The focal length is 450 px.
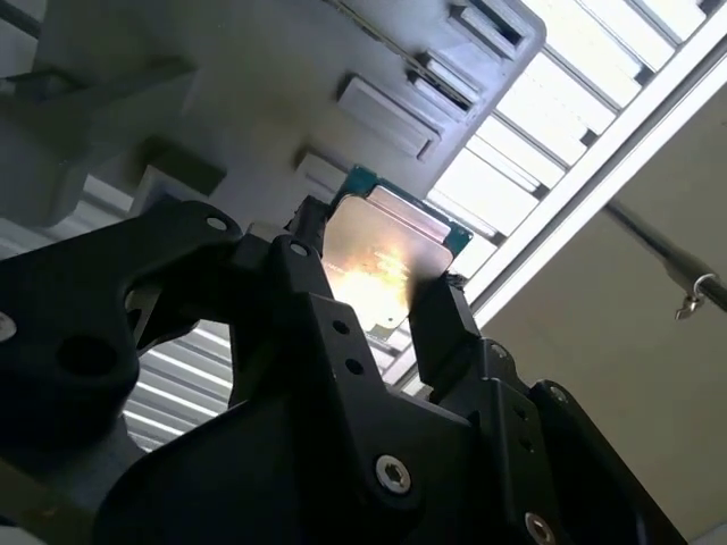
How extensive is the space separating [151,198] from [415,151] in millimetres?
145

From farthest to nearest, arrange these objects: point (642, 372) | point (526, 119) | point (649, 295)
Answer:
1. point (642, 372)
2. point (649, 295)
3. point (526, 119)

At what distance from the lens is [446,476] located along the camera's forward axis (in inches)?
2.90

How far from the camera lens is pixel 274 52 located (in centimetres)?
23.1

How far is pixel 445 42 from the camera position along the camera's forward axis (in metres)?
0.228

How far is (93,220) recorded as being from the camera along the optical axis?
286mm

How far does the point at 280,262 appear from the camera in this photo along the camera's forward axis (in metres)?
0.104

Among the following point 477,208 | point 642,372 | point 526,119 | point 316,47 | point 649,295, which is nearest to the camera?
point 316,47

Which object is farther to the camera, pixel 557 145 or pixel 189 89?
pixel 557 145

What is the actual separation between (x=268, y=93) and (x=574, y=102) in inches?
6.73

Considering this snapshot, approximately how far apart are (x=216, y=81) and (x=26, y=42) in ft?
0.327

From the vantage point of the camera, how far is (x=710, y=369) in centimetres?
145.9

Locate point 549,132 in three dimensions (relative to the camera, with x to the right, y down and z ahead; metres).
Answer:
(0.109, -0.082, 0.261)

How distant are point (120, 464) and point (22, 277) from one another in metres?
0.032

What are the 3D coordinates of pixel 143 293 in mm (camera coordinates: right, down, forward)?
(-41, 4, 84)

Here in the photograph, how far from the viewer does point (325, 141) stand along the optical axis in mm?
254

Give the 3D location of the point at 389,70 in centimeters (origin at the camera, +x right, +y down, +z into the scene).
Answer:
(1.4, -10.6, 23.6)

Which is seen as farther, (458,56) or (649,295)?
(649,295)

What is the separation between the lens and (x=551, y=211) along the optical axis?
0.288m

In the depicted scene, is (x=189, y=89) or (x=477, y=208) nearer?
(x=189, y=89)

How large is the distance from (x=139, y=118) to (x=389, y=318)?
134 millimetres

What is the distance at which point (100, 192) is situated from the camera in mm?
276
